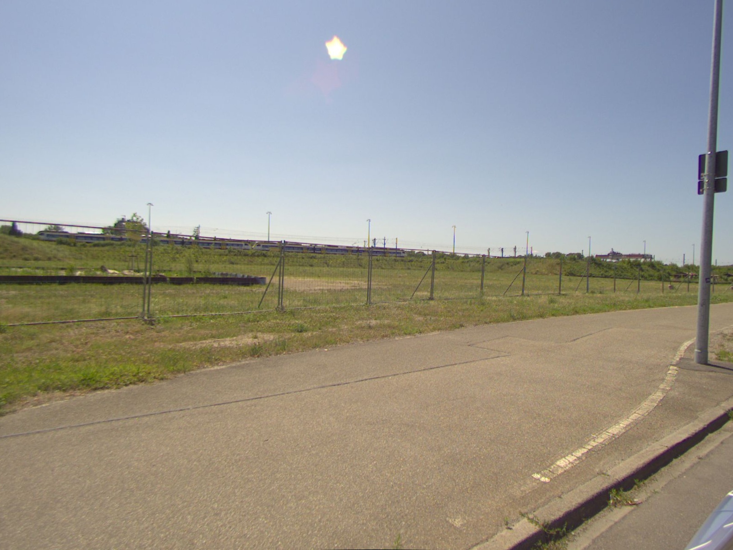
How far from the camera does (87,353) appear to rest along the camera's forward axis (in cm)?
647

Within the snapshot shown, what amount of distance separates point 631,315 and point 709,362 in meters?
7.66

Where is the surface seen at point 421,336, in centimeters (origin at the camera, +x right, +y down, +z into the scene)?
(108, 115, 888)

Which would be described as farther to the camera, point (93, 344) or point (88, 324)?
point (88, 324)

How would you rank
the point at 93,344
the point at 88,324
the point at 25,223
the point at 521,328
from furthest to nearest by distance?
1. the point at 521,328
2. the point at 88,324
3. the point at 25,223
4. the point at 93,344

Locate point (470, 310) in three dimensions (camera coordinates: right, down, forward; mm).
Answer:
(3040, 991, 13164)

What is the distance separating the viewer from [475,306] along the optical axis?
1479cm

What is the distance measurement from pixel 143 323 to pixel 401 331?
5.49 m

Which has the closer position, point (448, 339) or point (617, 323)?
point (448, 339)

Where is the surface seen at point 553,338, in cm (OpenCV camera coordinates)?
(383, 125, 924)

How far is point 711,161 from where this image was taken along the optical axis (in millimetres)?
7311

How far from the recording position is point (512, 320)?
11649 mm

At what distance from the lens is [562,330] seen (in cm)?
1013

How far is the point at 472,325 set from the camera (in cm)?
1055

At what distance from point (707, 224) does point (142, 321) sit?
10.9m

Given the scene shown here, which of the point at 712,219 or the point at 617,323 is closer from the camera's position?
the point at 712,219

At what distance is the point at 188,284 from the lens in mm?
26702

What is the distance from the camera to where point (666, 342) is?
931 cm

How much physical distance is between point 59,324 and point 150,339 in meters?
2.60

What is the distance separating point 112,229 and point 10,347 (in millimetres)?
3291

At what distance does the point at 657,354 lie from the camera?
25.9 feet

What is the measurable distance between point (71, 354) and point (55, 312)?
5062mm

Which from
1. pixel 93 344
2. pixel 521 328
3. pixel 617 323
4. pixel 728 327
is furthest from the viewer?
pixel 728 327
